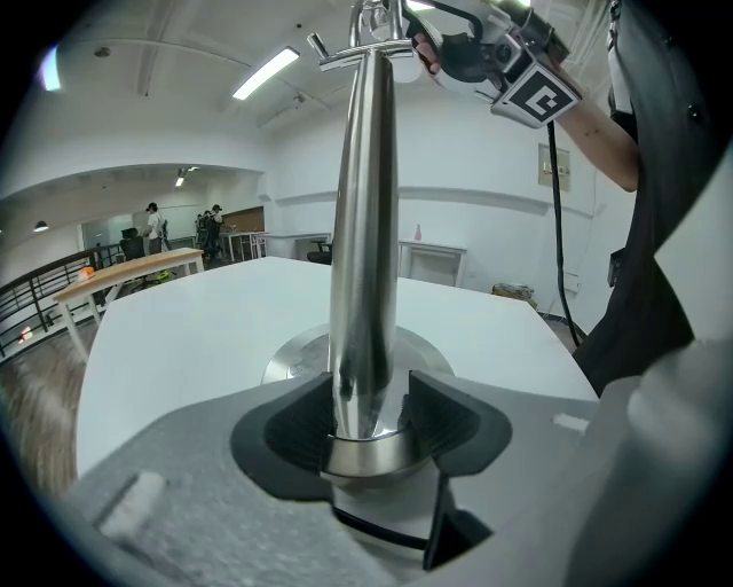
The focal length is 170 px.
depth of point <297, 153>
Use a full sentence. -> The camera sees point <297, 153> at a depth of 2.72 m.
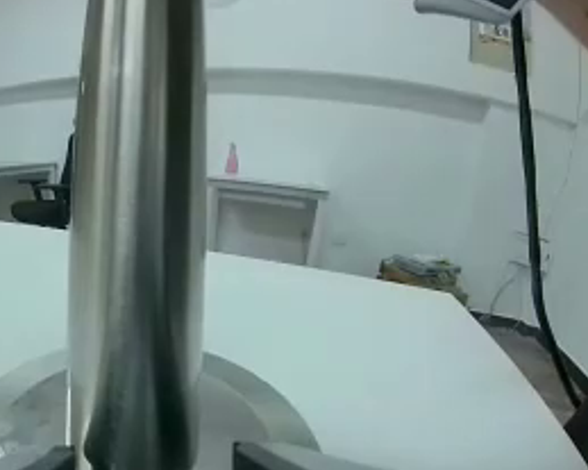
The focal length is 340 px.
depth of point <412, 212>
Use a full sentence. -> The camera sees point <412, 212> at a depth of 2.49 m.
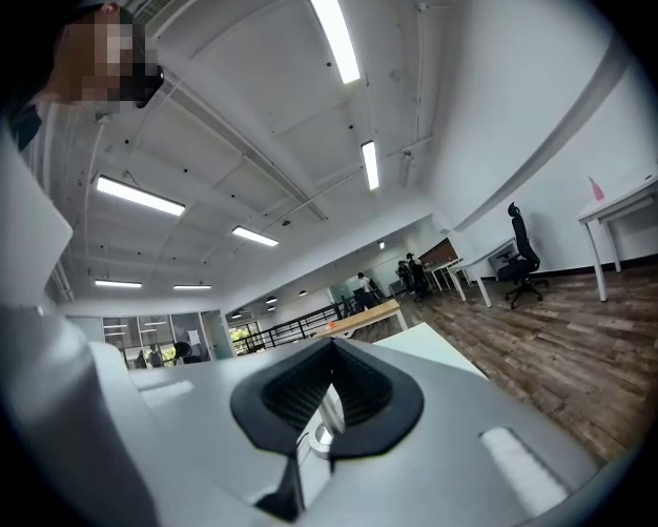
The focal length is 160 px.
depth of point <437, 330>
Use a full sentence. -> The camera sees point <437, 330> at a depth of 2.06 m.
